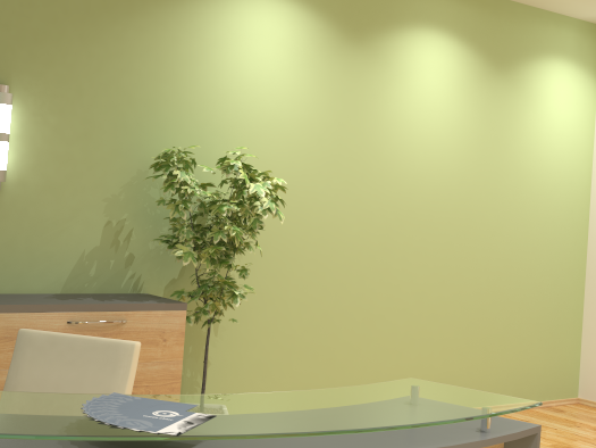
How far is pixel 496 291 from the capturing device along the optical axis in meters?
8.20

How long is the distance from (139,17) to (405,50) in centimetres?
224

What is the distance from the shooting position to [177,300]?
6.11 meters

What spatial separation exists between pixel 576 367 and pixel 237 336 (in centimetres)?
368

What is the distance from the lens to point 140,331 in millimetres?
5632

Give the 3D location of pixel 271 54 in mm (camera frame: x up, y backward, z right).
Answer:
(1130, -6652, -174)

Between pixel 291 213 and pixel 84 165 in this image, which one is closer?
pixel 84 165

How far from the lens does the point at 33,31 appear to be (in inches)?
221

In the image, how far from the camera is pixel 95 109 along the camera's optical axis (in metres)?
5.90

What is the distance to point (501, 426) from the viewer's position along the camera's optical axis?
2590 mm

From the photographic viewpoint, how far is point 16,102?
5.59m

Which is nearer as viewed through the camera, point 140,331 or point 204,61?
point 140,331

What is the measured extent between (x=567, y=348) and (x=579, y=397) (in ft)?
1.57

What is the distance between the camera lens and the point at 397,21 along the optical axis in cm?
734

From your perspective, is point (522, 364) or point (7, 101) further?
point (522, 364)

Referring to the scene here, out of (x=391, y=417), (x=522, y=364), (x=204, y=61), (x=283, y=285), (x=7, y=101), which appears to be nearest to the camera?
(x=391, y=417)

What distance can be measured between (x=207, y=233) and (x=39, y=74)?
1.40 metres

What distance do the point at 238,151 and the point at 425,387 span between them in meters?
3.46

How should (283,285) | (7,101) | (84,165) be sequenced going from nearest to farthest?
1. (7,101)
2. (84,165)
3. (283,285)

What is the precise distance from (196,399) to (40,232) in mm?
3609

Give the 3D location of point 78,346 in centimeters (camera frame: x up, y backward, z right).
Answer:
(-45, -378, -81)

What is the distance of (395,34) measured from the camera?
733cm

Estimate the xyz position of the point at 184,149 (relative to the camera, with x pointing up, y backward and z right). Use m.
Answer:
(0.44, -5.95, -0.67)
